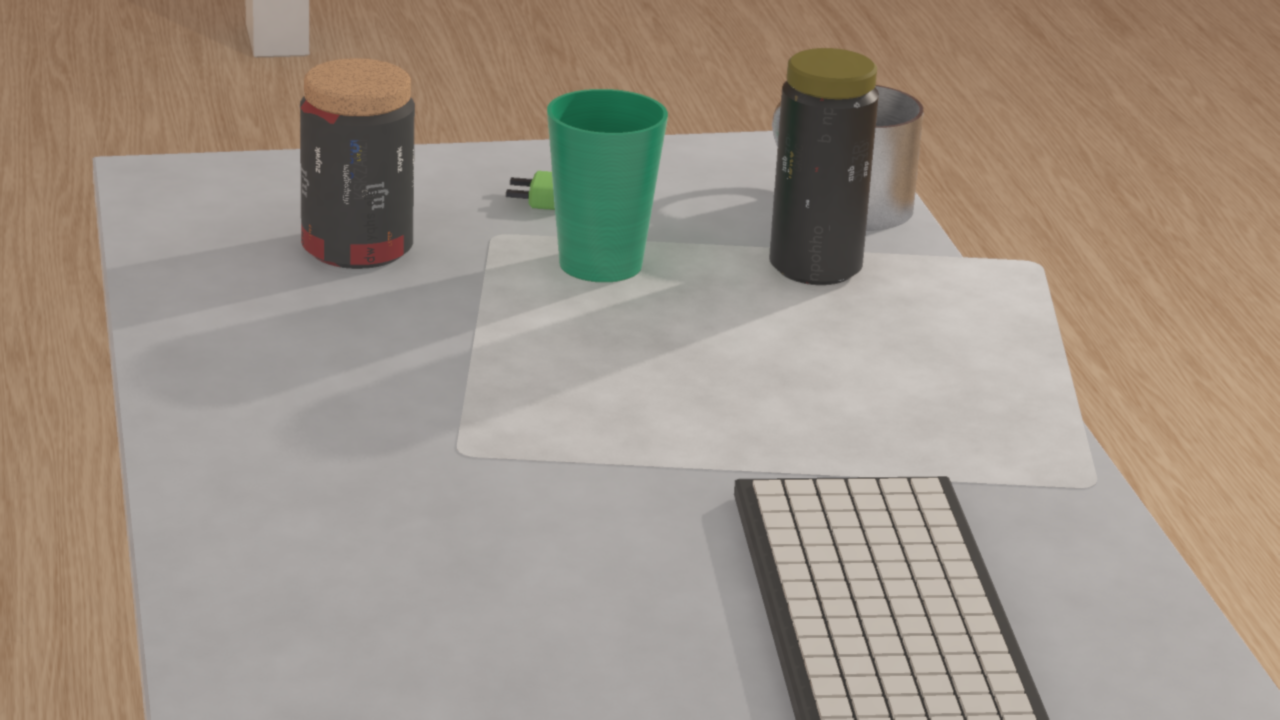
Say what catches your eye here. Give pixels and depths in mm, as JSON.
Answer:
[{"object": "jar", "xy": [824, 166], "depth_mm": 1881}]

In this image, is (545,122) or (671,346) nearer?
(671,346)

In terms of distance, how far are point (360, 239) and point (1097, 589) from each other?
59.0 centimetres

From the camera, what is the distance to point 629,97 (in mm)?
1921

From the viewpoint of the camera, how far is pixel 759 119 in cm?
407.4

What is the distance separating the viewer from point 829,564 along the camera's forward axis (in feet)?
5.135

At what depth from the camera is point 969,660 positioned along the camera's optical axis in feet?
4.869

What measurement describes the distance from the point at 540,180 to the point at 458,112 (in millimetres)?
2042

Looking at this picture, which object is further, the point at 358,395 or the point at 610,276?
the point at 610,276

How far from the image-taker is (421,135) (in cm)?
396.0

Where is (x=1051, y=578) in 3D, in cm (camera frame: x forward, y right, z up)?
(159.6, 23.6, -12.5)

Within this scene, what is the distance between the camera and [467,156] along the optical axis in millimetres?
2102

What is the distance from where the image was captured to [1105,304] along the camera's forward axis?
3.570 metres

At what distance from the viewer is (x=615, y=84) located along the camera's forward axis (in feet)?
13.684

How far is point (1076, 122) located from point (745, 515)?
2609mm

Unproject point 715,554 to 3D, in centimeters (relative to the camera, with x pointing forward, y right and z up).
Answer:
(160.2, 4.3, -11.2)

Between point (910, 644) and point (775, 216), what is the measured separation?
0.498 metres

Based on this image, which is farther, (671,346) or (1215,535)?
(1215,535)
